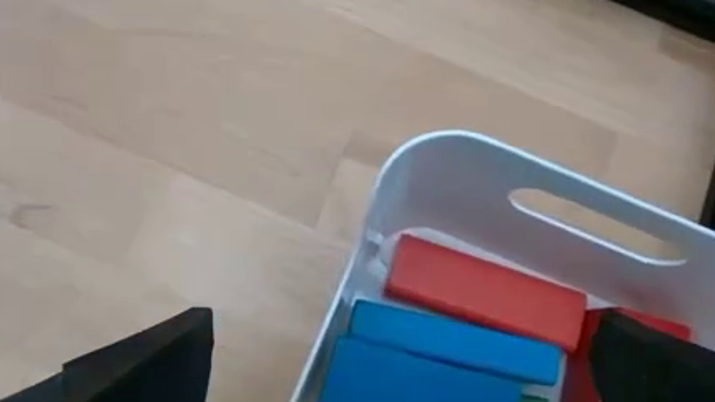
What depth would a depth sensor at the camera report for pixel column 399, row 140? Answer in a sentence. From the viewpoint of this photo, pixel column 399, row 140 is 0.236 m away.
What depth does the camera see pixel column 632, row 163 at? Answer in a sentence. The z-distance from the camera to pixel column 632, row 163 is 0.240 m.
Depth of pixel column 363, row 367 from the viewer? Answer in a sentence. The camera sees pixel column 363, row 367 at a depth of 0.163 m.
Measure how much further back pixel column 245, row 271 is relative to pixel column 436, row 150. Answer in a sentence. The additional distance from the camera to pixel column 245, row 271, beyond pixel column 436, row 150, is 0.062 m.
camera to pixel column 328, row 85 distance pls
Answer in a sentence. The camera is separated from pixel column 328, row 85 by 0.241 m.
Measure how far pixel column 363, row 367 and pixel column 118, row 137 are from each other. Answer in a sentence. The distance from pixel column 363, row 367 to pixel column 118, row 137 is 0.146 m.
What distance separates pixel column 118, row 137 from the camera? Answer in a sentence. In camera coordinates, pixel column 118, row 137 has a depth of 0.230 m.
